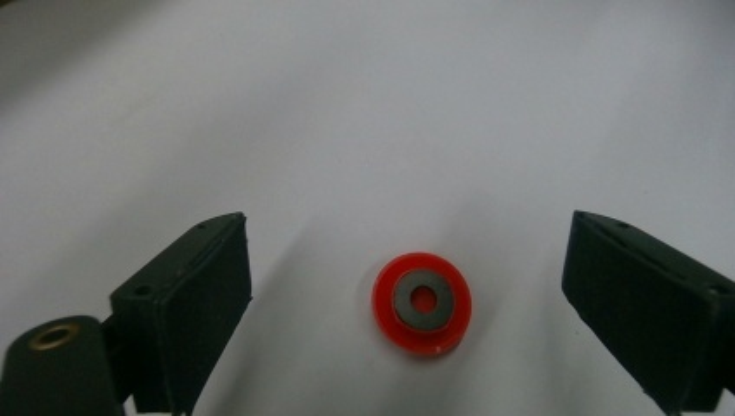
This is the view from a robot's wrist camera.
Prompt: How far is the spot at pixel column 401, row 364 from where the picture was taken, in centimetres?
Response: 11

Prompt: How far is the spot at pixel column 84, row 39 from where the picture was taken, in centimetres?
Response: 15

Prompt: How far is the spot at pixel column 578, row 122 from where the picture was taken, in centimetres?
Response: 15

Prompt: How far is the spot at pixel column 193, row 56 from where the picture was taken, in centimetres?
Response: 15

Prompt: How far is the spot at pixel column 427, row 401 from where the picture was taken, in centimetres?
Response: 10

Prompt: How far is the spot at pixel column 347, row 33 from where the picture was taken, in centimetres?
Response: 16

